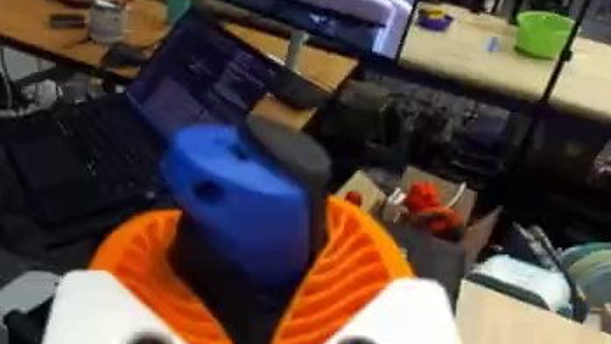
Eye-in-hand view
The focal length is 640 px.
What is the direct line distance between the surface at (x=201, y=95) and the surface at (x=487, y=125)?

208.9 centimeters

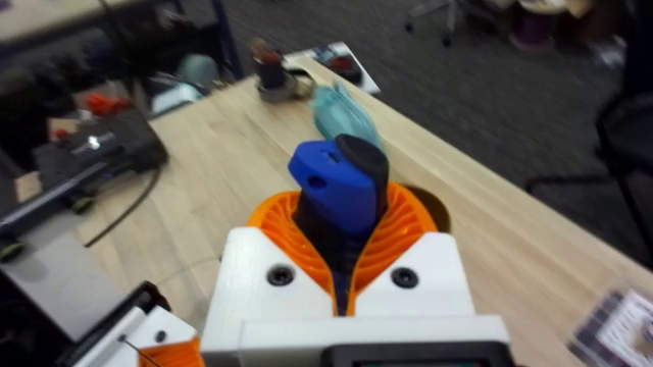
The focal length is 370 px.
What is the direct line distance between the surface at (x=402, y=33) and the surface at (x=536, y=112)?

117.6 centimeters

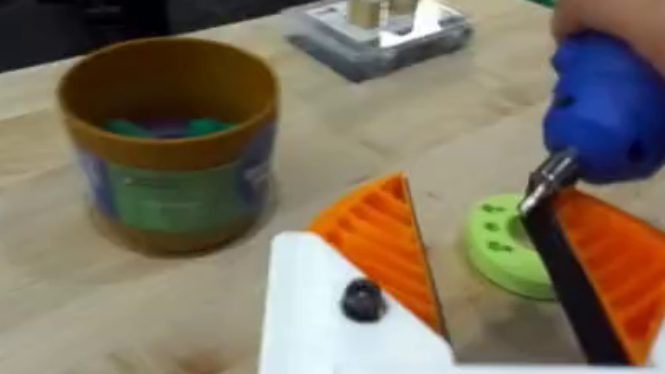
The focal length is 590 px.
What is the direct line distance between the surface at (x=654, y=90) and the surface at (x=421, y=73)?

44.8 centimeters

